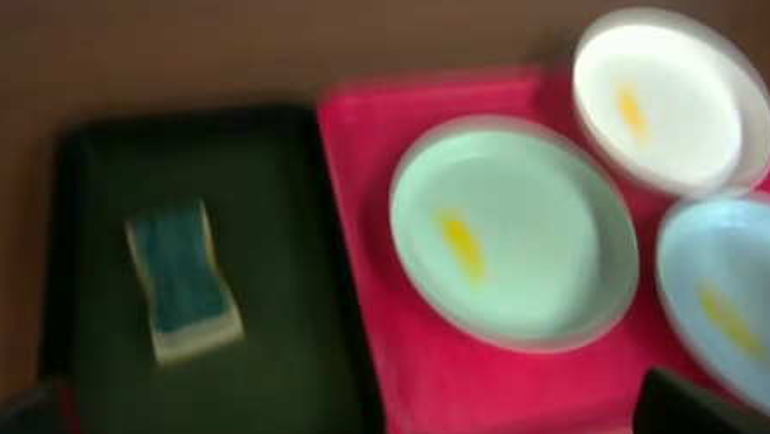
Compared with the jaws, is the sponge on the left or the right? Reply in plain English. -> With respect to the fingers, the sponge is located on the left.
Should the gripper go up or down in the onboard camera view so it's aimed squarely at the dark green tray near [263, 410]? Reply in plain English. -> In the camera picture, the vertical way to aim at the dark green tray near [263, 410] is down.
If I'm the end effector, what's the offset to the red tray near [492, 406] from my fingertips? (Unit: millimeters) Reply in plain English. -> Getting the fingertips onto the red tray near [492, 406] requires moving 86 millimeters right, 209 millimeters down and 200 millimeters forward.
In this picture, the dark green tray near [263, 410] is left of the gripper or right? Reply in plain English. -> For alignment with the dark green tray near [263, 410], the direction of travel is left.
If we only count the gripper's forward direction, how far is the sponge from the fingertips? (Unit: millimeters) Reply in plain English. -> Looking down the gripper's axis, the fingertips are behind the sponge by 212 millimeters.
